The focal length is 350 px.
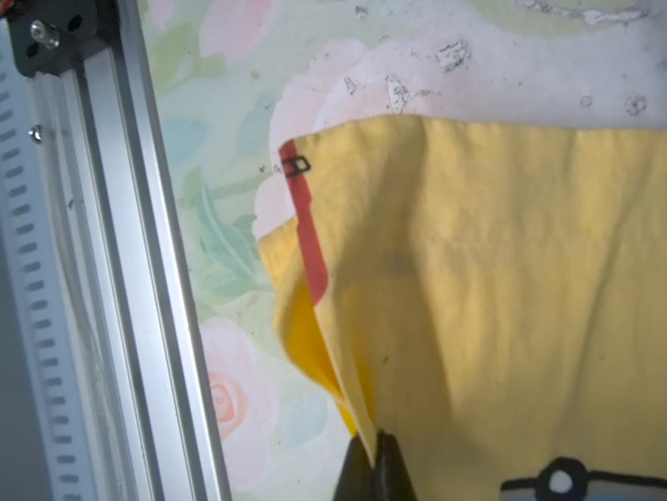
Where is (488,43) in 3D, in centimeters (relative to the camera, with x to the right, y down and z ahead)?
(5.8, -7.2, 12.6)

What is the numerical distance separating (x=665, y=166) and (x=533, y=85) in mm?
48

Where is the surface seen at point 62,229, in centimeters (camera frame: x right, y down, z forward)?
(-16.0, -1.2, 22.5)

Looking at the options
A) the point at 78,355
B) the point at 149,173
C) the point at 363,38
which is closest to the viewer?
the point at 363,38

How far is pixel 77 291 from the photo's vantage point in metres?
0.223

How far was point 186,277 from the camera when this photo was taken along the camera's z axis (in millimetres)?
190

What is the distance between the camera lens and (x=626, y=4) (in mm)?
108

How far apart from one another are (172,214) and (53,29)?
0.113 meters

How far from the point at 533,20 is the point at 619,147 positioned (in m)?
0.052

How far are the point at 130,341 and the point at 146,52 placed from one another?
0.146 meters

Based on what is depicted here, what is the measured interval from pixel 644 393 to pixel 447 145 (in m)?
0.100

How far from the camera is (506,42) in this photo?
124 millimetres

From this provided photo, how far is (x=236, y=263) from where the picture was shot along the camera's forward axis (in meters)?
0.177

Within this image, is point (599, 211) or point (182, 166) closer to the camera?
point (599, 211)

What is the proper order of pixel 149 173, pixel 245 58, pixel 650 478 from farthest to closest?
pixel 149 173 → pixel 245 58 → pixel 650 478

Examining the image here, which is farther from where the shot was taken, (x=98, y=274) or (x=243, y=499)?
(x=98, y=274)

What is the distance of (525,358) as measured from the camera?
11.5 centimetres

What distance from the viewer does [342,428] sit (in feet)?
0.522

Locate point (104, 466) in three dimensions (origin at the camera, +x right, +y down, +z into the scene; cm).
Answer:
(-13.4, 11.8, 22.2)

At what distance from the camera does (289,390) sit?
0.556 ft

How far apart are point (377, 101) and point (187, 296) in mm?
131

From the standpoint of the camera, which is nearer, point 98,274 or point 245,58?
point 245,58

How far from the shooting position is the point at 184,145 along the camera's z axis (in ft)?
0.610
